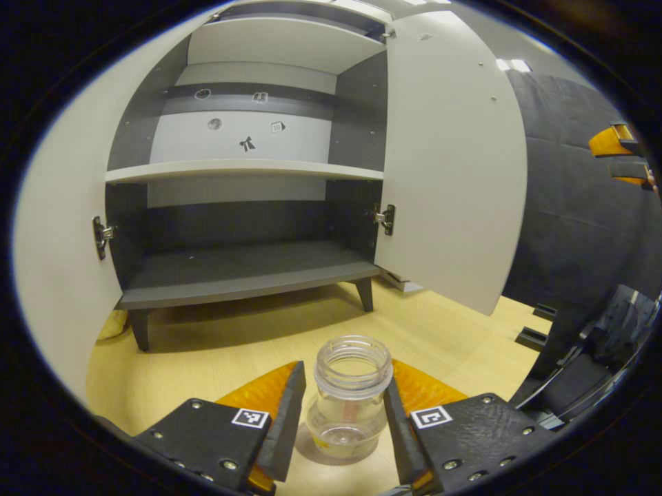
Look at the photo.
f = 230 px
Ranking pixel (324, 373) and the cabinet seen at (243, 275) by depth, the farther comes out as the cabinet seen at (243, 275).
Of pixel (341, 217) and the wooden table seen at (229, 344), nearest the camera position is the wooden table seen at (229, 344).
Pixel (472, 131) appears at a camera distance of 21.1 cm.
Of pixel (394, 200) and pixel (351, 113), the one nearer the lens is pixel (394, 200).
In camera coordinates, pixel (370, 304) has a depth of 46.4 cm.
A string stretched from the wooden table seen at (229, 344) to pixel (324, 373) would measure 31.0 cm.
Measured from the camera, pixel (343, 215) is 52.5 cm away.
